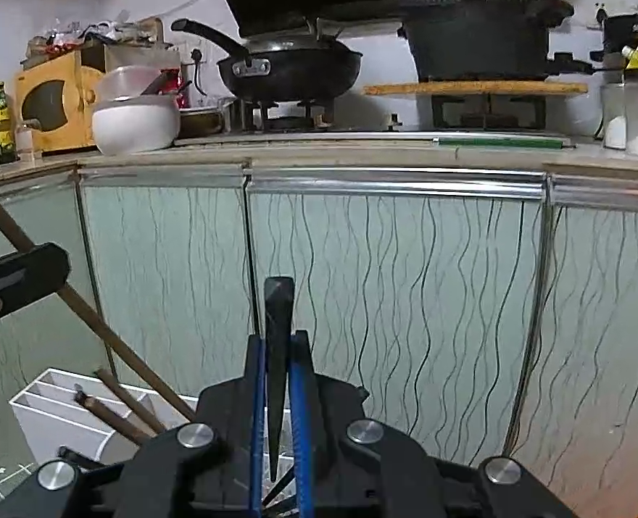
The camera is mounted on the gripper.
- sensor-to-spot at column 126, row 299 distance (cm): 90.6
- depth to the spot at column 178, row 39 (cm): 131.3
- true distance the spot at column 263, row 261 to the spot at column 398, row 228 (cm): 23.3
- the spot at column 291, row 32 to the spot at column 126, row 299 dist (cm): 83.9
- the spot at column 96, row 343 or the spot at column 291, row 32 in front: spot at column 96, row 343
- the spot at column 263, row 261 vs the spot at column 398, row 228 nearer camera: spot at column 398, row 228
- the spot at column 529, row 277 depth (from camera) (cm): 54.1
